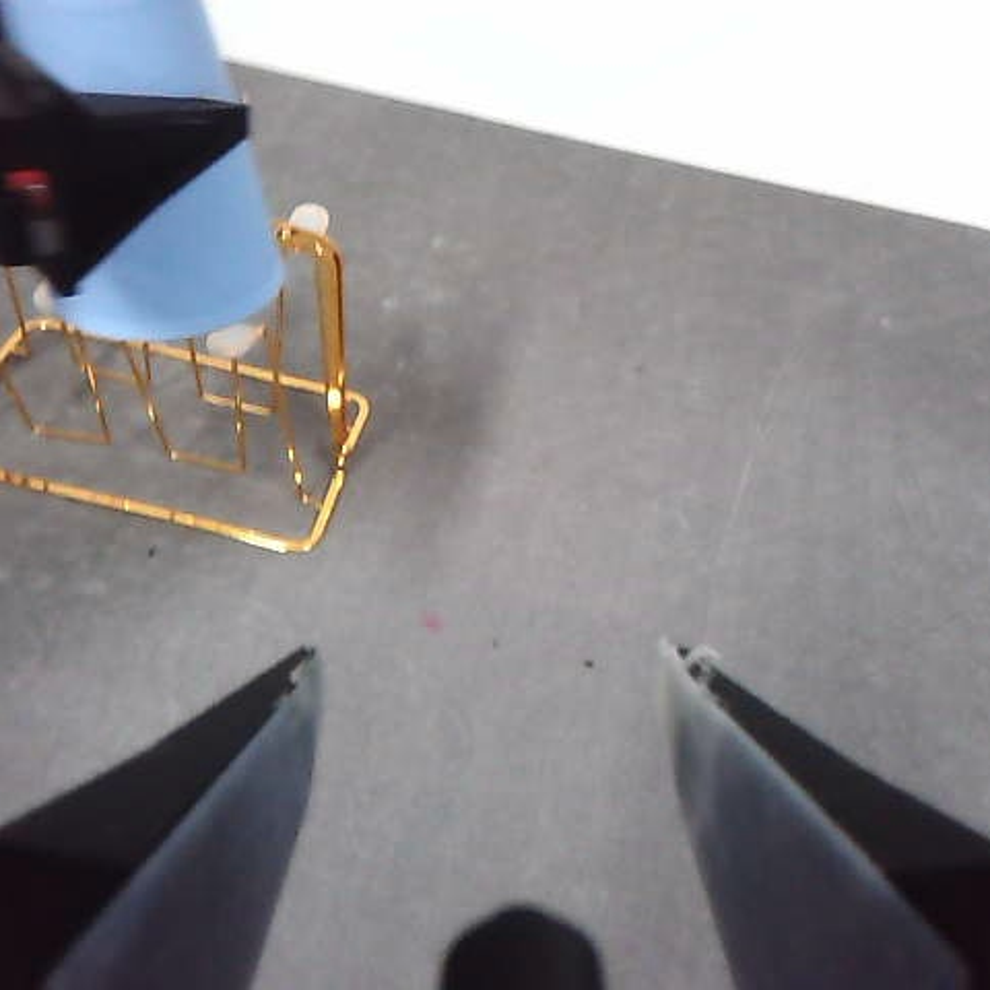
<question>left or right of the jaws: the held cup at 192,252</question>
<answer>left</answer>
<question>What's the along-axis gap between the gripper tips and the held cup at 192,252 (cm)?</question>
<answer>21.9</answer>
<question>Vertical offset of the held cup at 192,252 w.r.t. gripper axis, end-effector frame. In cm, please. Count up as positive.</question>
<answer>3.2</answer>
